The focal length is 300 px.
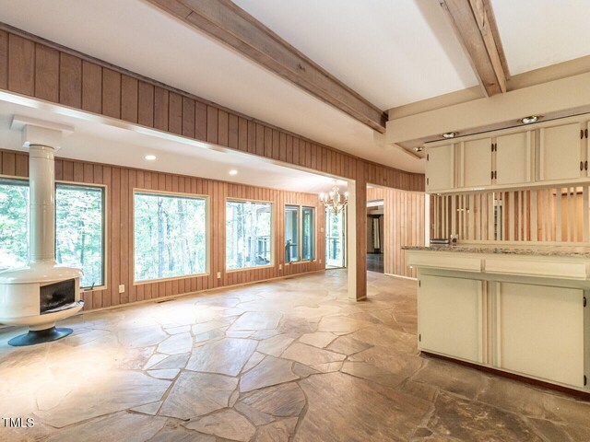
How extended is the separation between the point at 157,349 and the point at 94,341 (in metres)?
0.85

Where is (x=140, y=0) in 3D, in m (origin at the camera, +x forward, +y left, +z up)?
(1.47, 0.75, 1.07)

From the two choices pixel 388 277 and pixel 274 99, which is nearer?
pixel 274 99

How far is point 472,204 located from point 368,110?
152 centimetres

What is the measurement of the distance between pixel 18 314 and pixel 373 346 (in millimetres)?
3839

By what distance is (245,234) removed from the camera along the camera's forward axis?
714cm

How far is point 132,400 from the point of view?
230 centimetres

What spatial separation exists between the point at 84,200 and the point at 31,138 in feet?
5.30

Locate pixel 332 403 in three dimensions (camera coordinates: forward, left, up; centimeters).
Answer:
(225, -28, -136)

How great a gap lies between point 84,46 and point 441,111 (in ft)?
10.0

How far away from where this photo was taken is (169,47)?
2.12 metres

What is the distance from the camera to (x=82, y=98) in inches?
86.7

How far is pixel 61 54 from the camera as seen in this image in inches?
83.1

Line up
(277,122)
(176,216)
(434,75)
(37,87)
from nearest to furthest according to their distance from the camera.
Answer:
(37,87)
(434,75)
(277,122)
(176,216)

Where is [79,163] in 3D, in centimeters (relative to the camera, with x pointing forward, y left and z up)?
(461, 327, 88)

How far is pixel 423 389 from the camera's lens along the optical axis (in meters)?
2.46

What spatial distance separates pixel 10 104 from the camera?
2918 millimetres

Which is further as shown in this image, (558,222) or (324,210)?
(324,210)

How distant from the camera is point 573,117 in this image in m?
2.56

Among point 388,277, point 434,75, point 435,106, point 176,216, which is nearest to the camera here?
point 434,75

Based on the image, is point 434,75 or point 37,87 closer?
point 37,87

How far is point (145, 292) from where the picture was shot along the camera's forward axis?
17.5ft

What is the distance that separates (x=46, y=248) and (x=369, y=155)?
15.5ft
